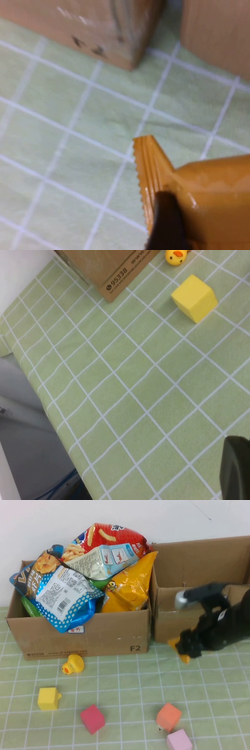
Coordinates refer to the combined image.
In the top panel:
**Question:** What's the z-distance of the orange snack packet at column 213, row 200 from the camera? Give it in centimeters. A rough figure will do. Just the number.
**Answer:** 11

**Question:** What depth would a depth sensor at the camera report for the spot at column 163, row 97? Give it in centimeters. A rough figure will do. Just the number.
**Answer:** 25

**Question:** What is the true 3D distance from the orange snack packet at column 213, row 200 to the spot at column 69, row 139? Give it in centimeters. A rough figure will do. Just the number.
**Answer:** 16

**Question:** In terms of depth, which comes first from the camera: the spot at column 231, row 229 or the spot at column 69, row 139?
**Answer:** spot at column 231, row 229

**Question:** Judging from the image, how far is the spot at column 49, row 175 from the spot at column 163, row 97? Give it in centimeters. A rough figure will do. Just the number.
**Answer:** 11

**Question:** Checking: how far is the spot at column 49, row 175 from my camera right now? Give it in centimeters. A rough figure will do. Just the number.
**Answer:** 25

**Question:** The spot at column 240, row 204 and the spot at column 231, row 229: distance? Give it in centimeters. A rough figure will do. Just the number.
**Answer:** 1

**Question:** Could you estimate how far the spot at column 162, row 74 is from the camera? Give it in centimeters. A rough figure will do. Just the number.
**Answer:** 26

